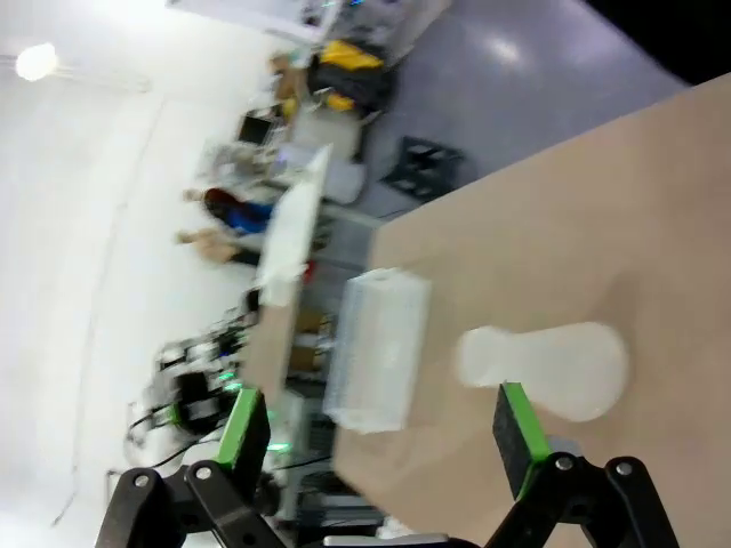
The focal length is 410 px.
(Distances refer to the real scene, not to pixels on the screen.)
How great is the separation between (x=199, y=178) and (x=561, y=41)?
3805 mm

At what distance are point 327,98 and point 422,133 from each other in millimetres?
944

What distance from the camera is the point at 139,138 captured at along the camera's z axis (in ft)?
13.04

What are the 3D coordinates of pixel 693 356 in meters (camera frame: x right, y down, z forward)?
(0.295, 0.070, 0.287)

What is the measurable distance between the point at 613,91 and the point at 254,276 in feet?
12.91

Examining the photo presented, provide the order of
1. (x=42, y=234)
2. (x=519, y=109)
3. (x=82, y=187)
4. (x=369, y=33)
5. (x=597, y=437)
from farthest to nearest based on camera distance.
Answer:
(x=369, y=33) > (x=82, y=187) > (x=42, y=234) > (x=519, y=109) > (x=597, y=437)

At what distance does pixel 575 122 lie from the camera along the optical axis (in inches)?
63.52

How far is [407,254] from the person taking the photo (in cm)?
85.5

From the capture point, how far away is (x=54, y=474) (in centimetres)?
310.8

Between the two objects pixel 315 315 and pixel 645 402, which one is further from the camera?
pixel 315 315

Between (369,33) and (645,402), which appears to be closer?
(645,402)

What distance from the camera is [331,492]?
1.96 metres

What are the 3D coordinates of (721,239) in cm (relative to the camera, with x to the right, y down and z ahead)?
(32.7, -3.7, 28.1)

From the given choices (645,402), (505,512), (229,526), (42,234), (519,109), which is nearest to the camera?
(229,526)

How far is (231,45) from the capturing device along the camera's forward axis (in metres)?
3.90

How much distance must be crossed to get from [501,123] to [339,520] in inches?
87.93

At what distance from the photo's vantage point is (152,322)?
12.799 feet

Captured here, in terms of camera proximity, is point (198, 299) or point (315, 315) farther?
point (198, 299)

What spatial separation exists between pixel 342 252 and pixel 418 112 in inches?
58.30

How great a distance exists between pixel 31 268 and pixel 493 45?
183.08 inches

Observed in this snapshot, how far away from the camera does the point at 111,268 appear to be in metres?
3.74

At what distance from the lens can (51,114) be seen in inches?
138.24

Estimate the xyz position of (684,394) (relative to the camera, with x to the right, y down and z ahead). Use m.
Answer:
(0.286, 0.103, 0.285)
